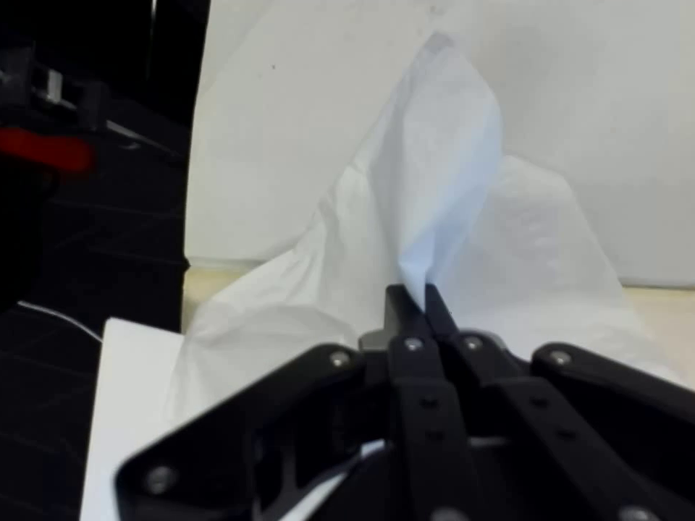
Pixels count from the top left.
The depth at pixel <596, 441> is 9.1 cm.
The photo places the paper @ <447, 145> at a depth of 16.3 cm.
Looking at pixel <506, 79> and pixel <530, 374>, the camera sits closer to pixel <530, 374>.
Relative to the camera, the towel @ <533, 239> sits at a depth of 19.4 cm.
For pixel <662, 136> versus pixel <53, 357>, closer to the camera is pixel <662, 136>.
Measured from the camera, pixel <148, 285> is 117.1 cm away.
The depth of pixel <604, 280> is 19.5 cm.
